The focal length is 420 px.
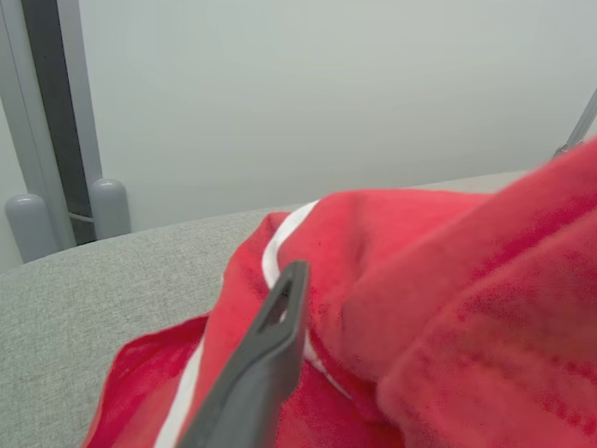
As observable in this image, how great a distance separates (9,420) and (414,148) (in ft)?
2.305

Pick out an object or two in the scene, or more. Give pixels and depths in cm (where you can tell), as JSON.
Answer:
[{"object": "clothing", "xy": [543, 334]}, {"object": "seat", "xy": [27, 334], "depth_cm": 22.1}]

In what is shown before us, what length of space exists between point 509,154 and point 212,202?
68.8 cm

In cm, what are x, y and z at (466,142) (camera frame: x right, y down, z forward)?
(33.7, -16.6, 82.5)

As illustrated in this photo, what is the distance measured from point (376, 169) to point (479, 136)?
10.06 inches

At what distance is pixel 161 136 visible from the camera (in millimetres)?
539

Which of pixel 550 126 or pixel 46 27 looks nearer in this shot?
pixel 46 27

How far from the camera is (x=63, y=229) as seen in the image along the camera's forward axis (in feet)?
1.798

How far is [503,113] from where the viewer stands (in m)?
0.823

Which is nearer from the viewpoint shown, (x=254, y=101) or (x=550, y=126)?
(x=254, y=101)

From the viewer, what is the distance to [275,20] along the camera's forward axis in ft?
1.690

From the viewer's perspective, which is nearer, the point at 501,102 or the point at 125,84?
the point at 125,84

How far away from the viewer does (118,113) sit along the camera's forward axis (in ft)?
1.647

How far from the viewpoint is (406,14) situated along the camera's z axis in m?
0.585

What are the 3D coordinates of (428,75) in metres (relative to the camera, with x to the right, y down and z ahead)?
(0.208, -0.239, 0.671)

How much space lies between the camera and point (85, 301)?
9.44 inches

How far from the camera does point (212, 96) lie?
0.537 m

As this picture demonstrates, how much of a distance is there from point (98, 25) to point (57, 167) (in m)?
0.161
